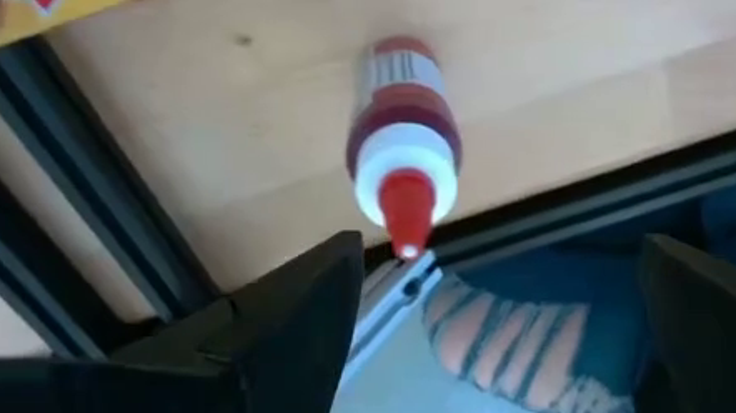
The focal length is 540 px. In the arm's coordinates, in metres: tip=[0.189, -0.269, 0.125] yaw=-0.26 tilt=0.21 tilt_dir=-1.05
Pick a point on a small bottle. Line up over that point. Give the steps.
Small bottle: at (405, 149)
Where the gripper would land: (434, 79)
Error right in the picture ≈ -0.017 m
Error up in the picture ≈ 0.008 m (measured in the arm's xy plane; from this camera angle, the point appears below the landing spot)
Picture right, in the arm's axes = (cos(yaw), sin(yaw)) = (cos(-0.26), sin(-0.26)) = (0.966, -0.257)
Picture up, in the arm's axes = (-sin(yaw), cos(yaw)) = (0.257, 0.966)
Move = error right × picture right + error up × picture up = -0.017 × (0.966, -0.257) + 0.008 × (0.257, 0.966) = (-0.014, 0.012) m
New position = tip + move = (0.189, -0.269) + (-0.014, 0.012) = (0.175, -0.257) m
Length of the move = √((-0.014)² + 0.012²) = 0.018 m
Lined up already (within 0.02 m)? 0.018 < 0.02, so yes
